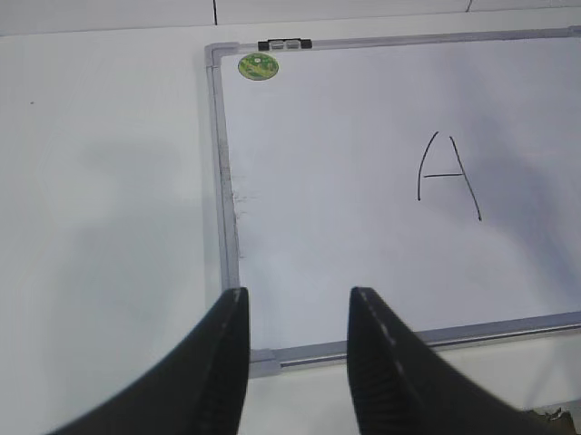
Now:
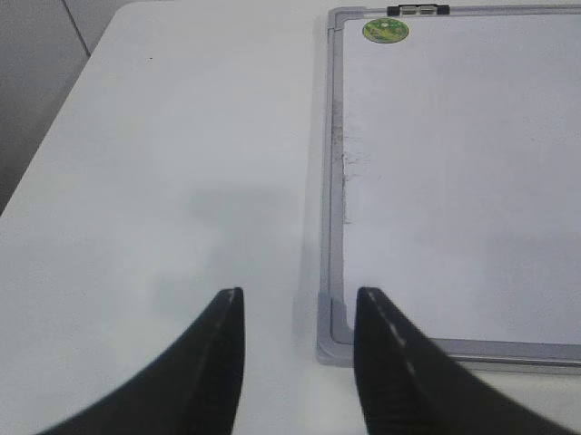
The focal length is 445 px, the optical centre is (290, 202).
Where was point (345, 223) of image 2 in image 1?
[239, 258]
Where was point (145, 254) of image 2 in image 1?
[62, 311]
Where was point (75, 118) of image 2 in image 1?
out of view
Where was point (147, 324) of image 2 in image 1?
[75, 376]
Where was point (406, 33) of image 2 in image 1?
[276, 69]
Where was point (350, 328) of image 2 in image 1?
[250, 349]
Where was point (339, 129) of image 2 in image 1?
[226, 169]
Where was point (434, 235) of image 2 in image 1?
[310, 259]
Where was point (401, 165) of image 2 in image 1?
[281, 199]
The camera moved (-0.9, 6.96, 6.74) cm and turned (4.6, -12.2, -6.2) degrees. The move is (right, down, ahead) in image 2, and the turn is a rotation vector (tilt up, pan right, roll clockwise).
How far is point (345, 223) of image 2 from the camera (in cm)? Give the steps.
Match in image 1: (239, 258)
Lens distortion: small
Corrected for the turn = (239, 258) rotated by (-4.6, 12.2, 6.2) degrees = (326, 294)
Disparity in y = 294 − 223 = 71 px
Pixels from centre = 294 − 202 = 92 px
Depth = (focal length × move down − pixels from centre × move ahead) ÷ disparity = (445 × 6.96 − 92 × 6.74) ÷ 71 = (3097.2 − 620.08) ÷ 71 = 2477.12 ÷ 71 = 34.9 cm
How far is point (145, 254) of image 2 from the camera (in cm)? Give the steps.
Match in image 1: (62, 311)
Lens distortion: small
Corrected for the turn = (62, 311) rotated by (-4.6, 12.2, 6.2) degrees = (157, 320)
Disparity in y = 320 − 254 = 66 px
Pixels from centre = 320 − 202 = 118 px
Depth = (focal length × move down − pixels from centre × move ahead) ÷ disparity = (445 × 6.96 − 118 × 6.74) ÷ 66 = (3097.2 − 795.32) ÷ 66 = 2301.88 ÷ 66 = 34.9 cm
